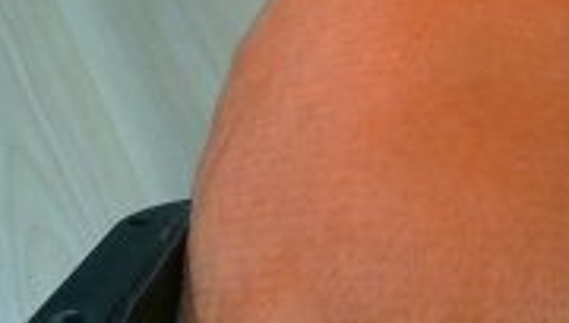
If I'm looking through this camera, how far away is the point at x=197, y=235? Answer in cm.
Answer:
8.0
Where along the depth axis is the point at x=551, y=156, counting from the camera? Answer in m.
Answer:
0.064
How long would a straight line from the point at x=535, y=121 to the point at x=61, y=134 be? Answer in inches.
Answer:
8.9
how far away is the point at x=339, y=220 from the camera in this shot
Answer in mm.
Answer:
66
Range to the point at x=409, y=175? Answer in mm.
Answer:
65
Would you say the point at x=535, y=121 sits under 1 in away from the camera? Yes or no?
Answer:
no
